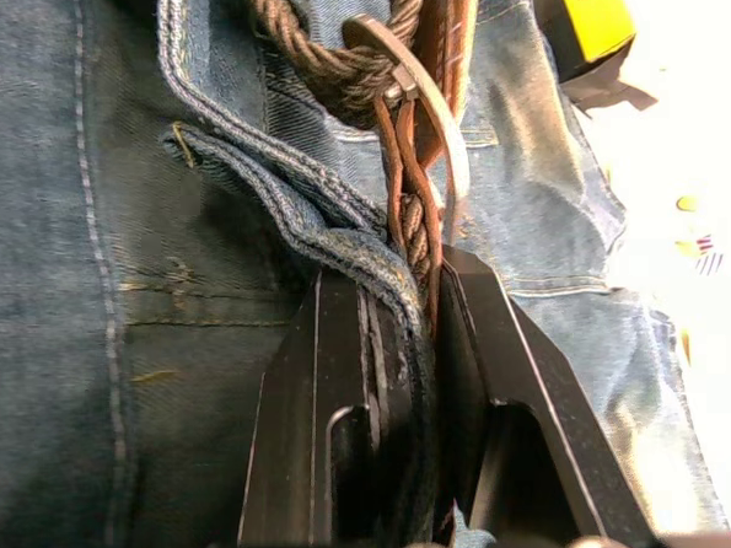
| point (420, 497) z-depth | 68 millimetres. |
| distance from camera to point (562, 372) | 65 millimetres. |
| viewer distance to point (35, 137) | 92 millimetres. |
